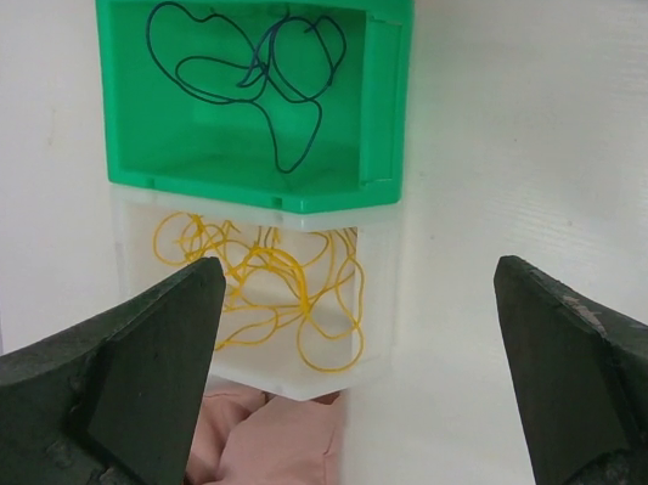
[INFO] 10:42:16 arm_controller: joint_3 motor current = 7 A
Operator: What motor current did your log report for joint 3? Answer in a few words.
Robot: 7 A
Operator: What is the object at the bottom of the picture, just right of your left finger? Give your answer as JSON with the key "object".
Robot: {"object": "pink cloth"}
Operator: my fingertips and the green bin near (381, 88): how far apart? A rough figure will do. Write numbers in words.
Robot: Seventeen centimetres
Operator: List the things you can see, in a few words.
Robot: Green bin, clear bin, dark cord, yellow strands, pink fabric, white surface, gripper fingers
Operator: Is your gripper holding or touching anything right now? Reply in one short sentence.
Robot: No, my gripper is open and isn't holding anything.
